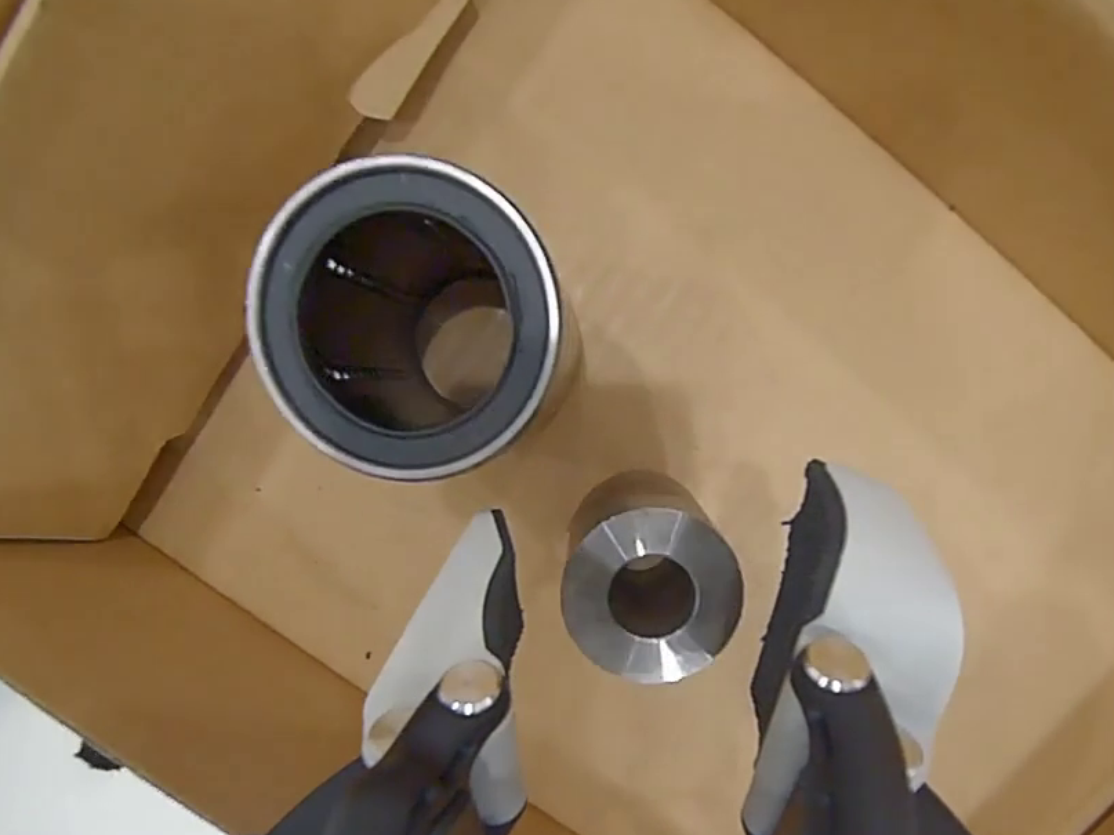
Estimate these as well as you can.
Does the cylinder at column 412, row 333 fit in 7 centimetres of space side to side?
yes
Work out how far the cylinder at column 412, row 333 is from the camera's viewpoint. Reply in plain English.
It's roughly 16.3 centimetres from the lens.
